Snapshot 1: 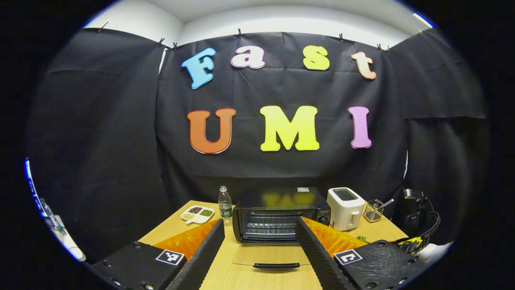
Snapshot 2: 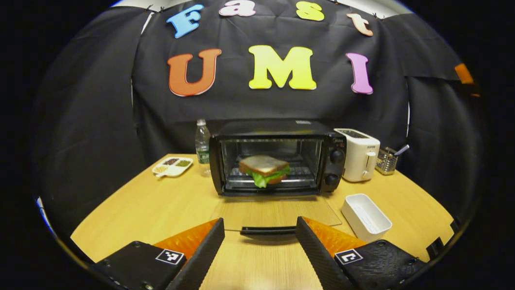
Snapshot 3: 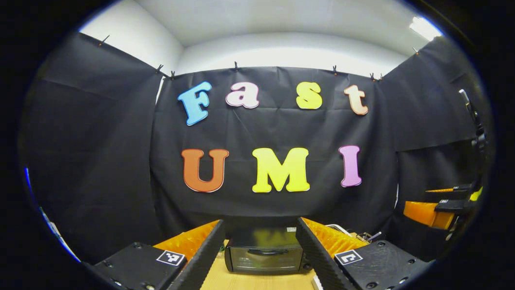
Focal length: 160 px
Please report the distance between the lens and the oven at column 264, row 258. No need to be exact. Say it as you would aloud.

forty-one centimetres

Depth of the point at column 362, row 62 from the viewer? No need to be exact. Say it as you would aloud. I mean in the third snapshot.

one hundred six centimetres

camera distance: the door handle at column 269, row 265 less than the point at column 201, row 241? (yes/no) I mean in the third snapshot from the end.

no

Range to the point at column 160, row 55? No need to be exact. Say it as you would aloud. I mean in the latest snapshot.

one hundred twenty-four centimetres

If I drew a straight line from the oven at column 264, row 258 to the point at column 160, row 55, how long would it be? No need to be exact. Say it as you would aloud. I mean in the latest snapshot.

two hundred sixteen centimetres

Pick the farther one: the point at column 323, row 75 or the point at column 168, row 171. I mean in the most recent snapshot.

the point at column 323, row 75

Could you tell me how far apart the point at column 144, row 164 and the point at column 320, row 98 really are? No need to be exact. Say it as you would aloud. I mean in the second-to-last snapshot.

one hundred seven centimetres

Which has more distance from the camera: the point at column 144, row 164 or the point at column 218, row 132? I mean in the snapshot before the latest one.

the point at column 144, row 164

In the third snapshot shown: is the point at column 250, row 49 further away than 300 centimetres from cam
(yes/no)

no

